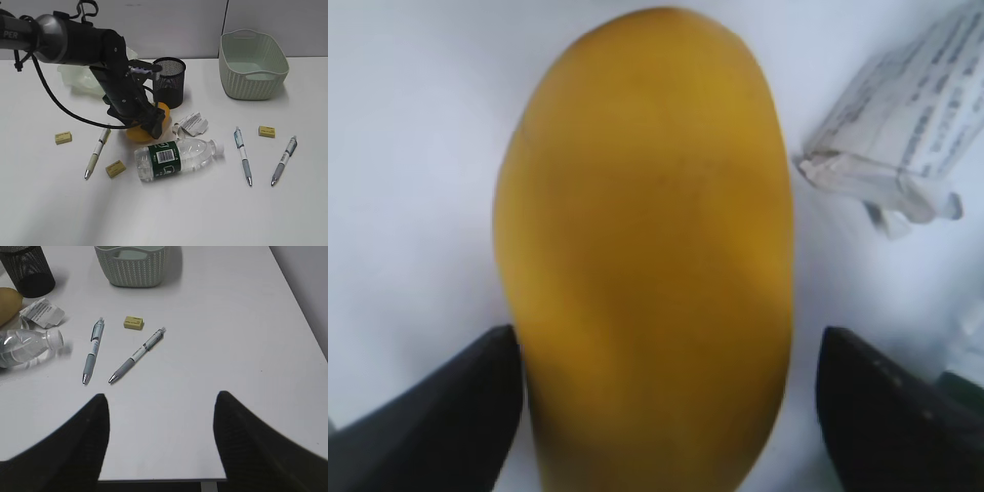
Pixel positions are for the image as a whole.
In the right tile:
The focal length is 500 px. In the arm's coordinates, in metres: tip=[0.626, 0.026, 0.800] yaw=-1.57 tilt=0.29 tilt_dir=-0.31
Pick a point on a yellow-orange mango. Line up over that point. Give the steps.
Yellow-orange mango: pixel (646, 236)
Spot straight below the gripper: (665, 360)
Offset right in the picture ≈ -0.007 m
Offset up in the picture ≈ 0.034 m
Picture right, in the arm's axes = (cos(yaw), sin(yaw)) = (cos(-1.57), sin(-1.57)) = (0.001, -1.000)
Picture up, in the arm's axes = (-sin(yaw), cos(yaw)) = (1.000, 0.001)
Move = offset right × picture right + offset up × picture up = -0.007 × (0.001, -1.000) + 0.034 × (1.000, 0.001) = (0.034, 0.007) m
New position = tip + move = (0.626, 0.026) + (0.034, 0.007) = (0.660, 0.033) m
Length of the move = √(0.034² + 0.007²) = 0.035 m
Lined up before the move (within 0.02 m)? 0.035 ≥ 0.02, so no
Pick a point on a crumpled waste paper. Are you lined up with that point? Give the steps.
Crumpled waste paper: pixel (902, 133)
Spot straight below the gripper: (665, 360)
Offset right in the picture ≈ 0.053 m
Offset up in the picture ≈ 0.054 m
Picture right, in the arm's axes = (cos(yaw), sin(yaw)) = (cos(-1.57), sin(-1.57)) = (0.001, -1.000)
Picture up, in the arm's axes = (-sin(yaw), cos(yaw)) = (1.000, 0.001)
Move = offset right × picture right + offset up × picture up = 0.053 × (0.001, -1.000) + 0.054 × (1.000, 0.001) = (0.054, -0.053) m
New position = tip + move = (0.626, 0.026) + (0.054, -0.053) = (0.680, -0.027) m
Length of the move = √(0.054² + (-0.053)²) = 0.076 m
Lined up (within 0.02 m)? 0.076 ≥ 0.02, so no
